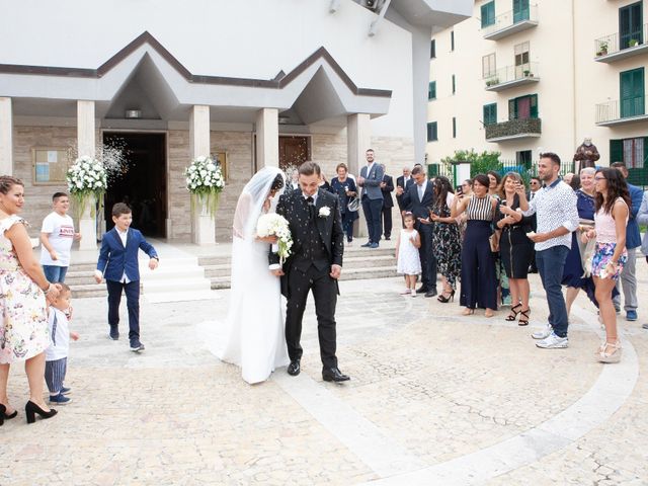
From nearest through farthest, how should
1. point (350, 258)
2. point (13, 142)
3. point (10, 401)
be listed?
1. point (10, 401)
2. point (350, 258)
3. point (13, 142)

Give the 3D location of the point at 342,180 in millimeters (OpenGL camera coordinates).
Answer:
(446, 1484, -14055)

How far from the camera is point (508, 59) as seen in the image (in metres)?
33.8

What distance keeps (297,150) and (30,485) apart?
15.2m

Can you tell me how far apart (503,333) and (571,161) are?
2536 centimetres

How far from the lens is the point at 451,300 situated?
971 centimetres

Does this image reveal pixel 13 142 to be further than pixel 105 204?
No

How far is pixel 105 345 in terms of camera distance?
23.1ft

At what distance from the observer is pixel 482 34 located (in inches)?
1407

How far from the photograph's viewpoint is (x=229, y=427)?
4520 mm

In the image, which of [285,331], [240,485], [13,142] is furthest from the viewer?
[13,142]

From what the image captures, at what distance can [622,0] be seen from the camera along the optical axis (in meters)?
27.3

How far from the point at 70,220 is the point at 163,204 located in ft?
31.1

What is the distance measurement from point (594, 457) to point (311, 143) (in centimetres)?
1508

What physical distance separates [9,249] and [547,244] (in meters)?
5.36

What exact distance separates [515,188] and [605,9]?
25547mm

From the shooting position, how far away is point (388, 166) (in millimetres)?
18609

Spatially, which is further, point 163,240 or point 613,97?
point 613,97

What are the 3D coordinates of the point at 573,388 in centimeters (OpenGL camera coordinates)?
(224, -130, -529)

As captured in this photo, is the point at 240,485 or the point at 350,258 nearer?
the point at 240,485

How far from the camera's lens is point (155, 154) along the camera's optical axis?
18.8 metres

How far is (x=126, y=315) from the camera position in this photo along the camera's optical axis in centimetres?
877

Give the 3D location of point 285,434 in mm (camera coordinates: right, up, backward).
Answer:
(-288, -1417, -4355)
